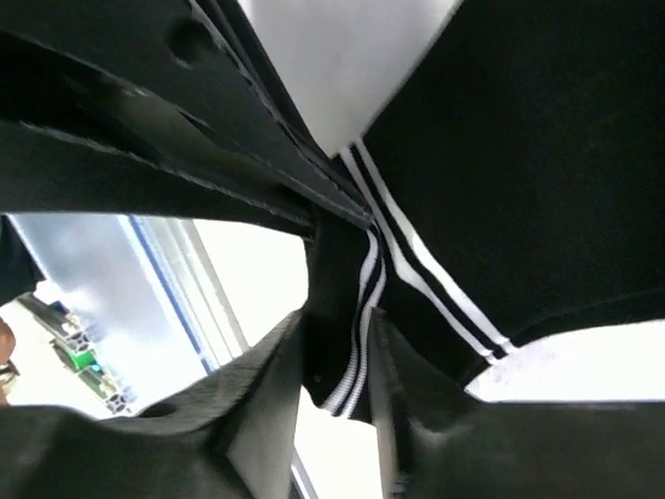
**Question:** Tell me whether the surface at (495, 276) is closer to the camera than the surface at (82, 111).
**Answer:** No.

**Question:** Could you figure out which of the surface at (593, 333) and the surface at (185, 45) is farther away?
**Answer:** The surface at (593, 333).

**Question:** What's the depth to the surface at (468, 295) (inches)?
**Answer:** About 5.5 inches.

**Question:** The surface at (480, 199) is how far from the camera (inches)?
**Answer:** About 4.9 inches.

**Question:** From the camera, how far is the surface at (663, 276) (inches)?
**Answer:** About 3.9 inches.

